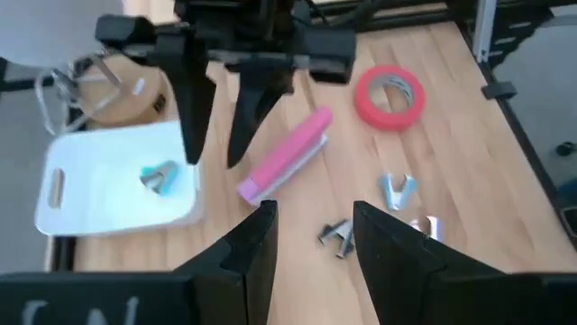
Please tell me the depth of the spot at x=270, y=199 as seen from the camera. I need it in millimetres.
About 454 mm from the camera.
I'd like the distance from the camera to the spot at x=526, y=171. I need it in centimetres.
Estimated at 47.6 cm.
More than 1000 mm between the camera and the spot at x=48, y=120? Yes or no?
No.
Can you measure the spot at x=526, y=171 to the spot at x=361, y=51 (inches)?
Roughly 13.8 in in a straight line.
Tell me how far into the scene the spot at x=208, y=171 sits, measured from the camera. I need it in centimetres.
The camera is 46.9 cm from the spot at x=208, y=171.
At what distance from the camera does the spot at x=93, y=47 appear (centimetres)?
Its depth is about 34.3 cm.
